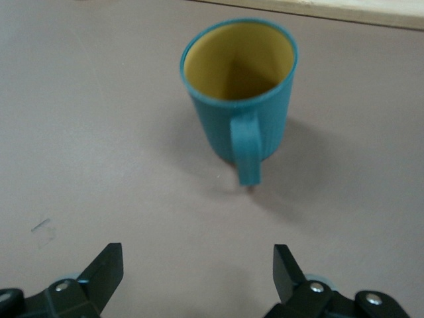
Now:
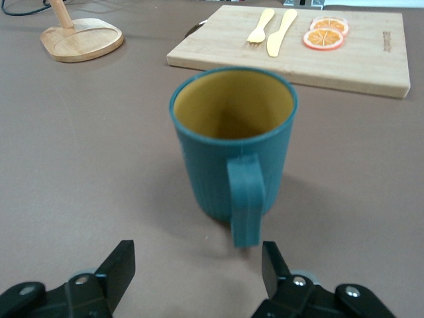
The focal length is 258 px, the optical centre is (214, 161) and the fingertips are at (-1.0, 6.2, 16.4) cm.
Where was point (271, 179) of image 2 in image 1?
[272, 130]
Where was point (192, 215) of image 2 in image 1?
[206, 157]
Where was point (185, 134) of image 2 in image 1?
[193, 96]
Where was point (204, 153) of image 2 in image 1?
[211, 112]
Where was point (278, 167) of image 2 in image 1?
[279, 119]
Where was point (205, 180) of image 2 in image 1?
[215, 131]
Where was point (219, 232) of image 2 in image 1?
[229, 171]
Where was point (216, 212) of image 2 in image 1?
[226, 155]
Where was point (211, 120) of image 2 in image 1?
[220, 73]
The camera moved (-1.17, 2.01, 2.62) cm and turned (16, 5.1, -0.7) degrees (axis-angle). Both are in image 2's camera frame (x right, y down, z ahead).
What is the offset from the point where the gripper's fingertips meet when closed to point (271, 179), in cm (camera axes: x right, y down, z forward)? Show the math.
Match in image 1: (272, 130)
Lens distortion: small
With the camera's turn undone = (272, 130) rotated by (-16, -5.1, 0.7) degrees = (248, 203)
Parallax in y = 203 - 179 = 24 px
Pixels from centre = 203 - 161 = 42 px
Depth = (focal length * move down - pixels from centre * move ahead) / parallax = (258 * 2.01 - 42 * 2.62) / 24 = (518.58 - 110.04) / 24 = 408.54 / 24 = 17.0 cm
Right of the camera = (x - centre x) * depth / focal length = (271 - 214) * 17.0 / 258 = 3.8 cm
Down from the camera = (y - centre y) * depth / focal length = (179 - 161) * 17.0 / 258 = 1.2 cm
Offset = (right, down, depth) - fingertips = (3.8, 1.2, 17.0) - (-1.0, 6.2, 16.4) = (4.8, -5.0, 0.6) cm
Between the fingers? no
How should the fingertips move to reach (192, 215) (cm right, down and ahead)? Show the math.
Match in image 1: (206, 157)
Lens distortion: small
With the camera's turn undone = (206, 157) rotated by (-16, -5.1, 0.7) degrees = (182, 231)
Parallax in y = 231 - 215 = 16 px
Pixels from centre = 231 - 161 = 70 px
Depth = (focal length * move down - pixels from centre * move ahead) / parallax = (258 * 2.01 - 70 * 2.62) / 16 = (518.58 - 183.4) / 16 = 335.18 / 16 = 20.9 cm
Right of the camera = (x - centre x) * depth / focal length = (192 - 214) * 20.9 / 258 = -1.8 cm
Down from the camera = (y - centre y) * depth / focal length = (215 - 161) * 20.9 / 258 = 4.4 cm
Offset = (right, down, depth) - fingertips = (-1.8, 4.4, 20.9) - (-1.0, 6.2, 16.4) = (-0.8, -1.8, 4.5) cm
Between the fingers? no
